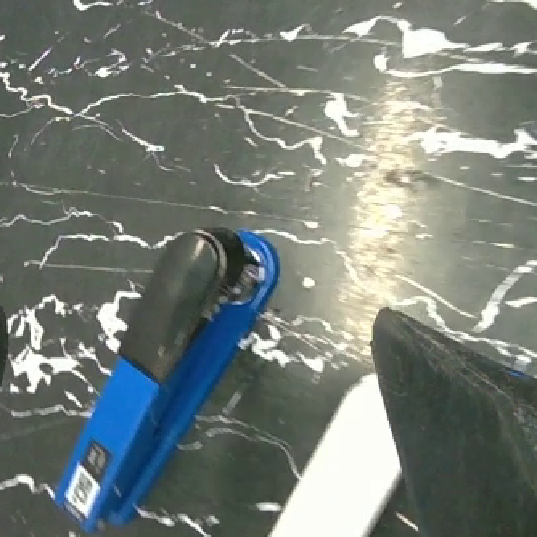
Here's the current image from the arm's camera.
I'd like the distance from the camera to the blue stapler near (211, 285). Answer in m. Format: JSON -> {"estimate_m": 0.246}
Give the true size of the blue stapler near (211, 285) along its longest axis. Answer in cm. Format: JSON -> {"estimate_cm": 14.7}
